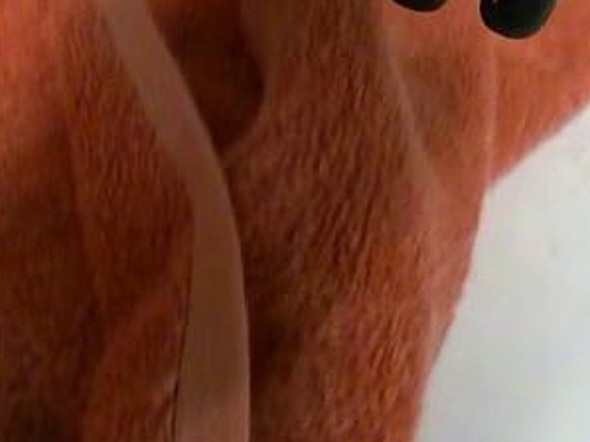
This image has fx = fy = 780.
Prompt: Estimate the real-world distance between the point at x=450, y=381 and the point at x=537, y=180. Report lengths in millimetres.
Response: around 76mm

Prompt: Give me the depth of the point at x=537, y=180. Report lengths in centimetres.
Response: around 23.2cm

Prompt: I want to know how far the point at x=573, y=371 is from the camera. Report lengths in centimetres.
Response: around 20.2cm

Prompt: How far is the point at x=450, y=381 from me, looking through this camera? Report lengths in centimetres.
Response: around 18.5cm

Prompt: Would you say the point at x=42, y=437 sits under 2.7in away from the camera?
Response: no

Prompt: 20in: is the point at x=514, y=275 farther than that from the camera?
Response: no

